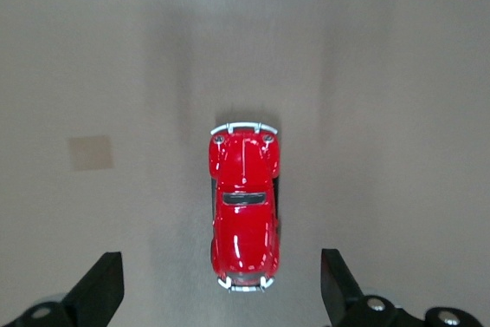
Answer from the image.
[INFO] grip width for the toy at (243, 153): 3.9 cm.
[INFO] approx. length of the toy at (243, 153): 10.9 cm.
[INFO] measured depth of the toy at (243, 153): 19.9 cm.
